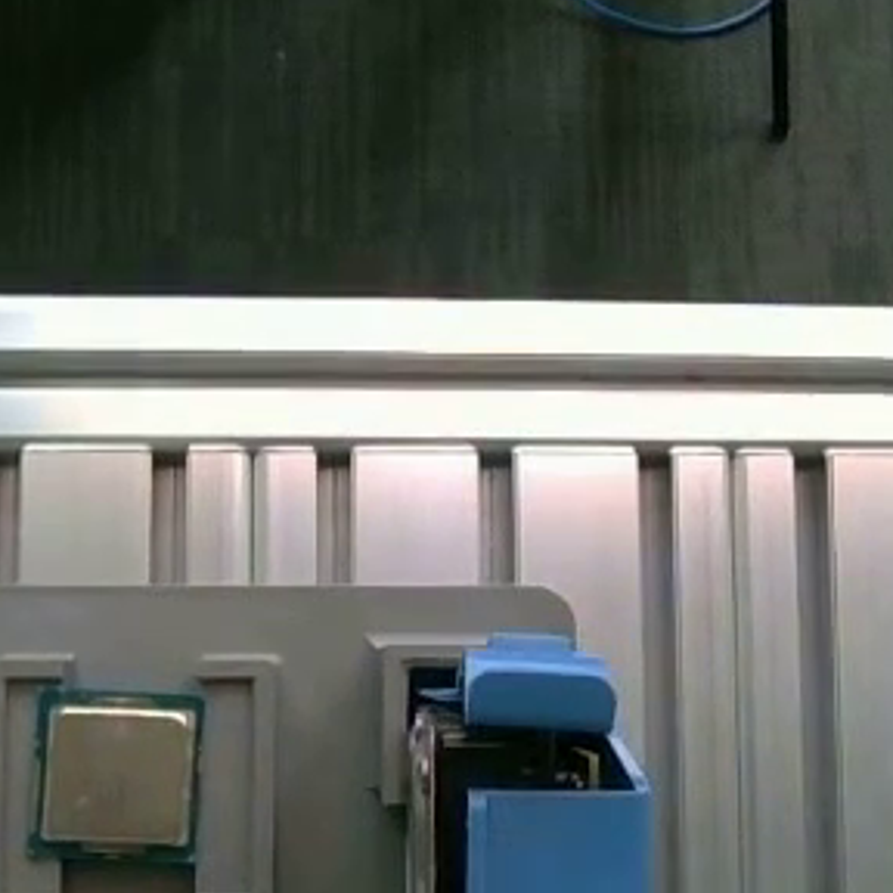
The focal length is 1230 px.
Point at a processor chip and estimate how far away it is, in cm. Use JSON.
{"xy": [116, 755], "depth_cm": 27.0}
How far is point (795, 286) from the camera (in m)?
1.175
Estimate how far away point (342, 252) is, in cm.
114.1
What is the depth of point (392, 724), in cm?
27.8
